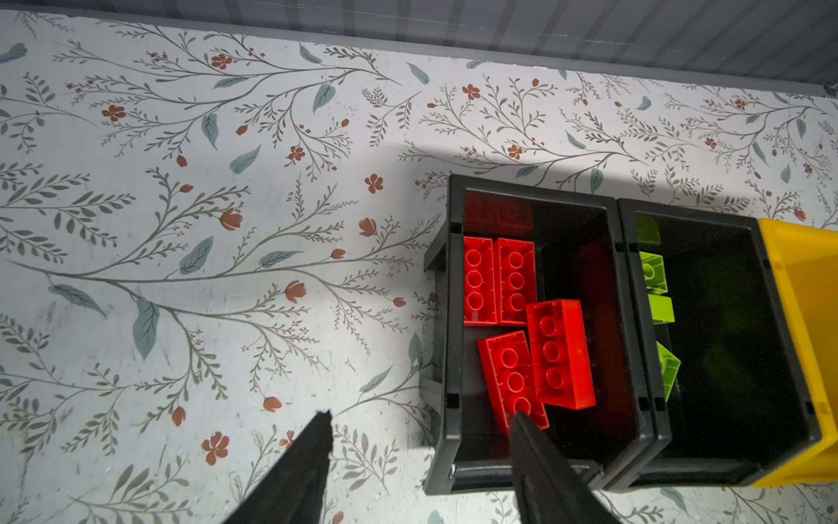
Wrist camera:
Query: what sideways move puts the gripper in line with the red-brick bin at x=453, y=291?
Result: Close to 20 mm to the right.
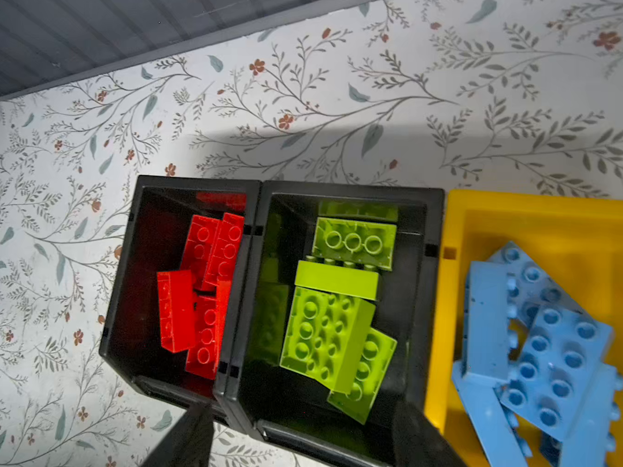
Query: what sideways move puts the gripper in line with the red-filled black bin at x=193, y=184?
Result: Close to 90 mm to the left.
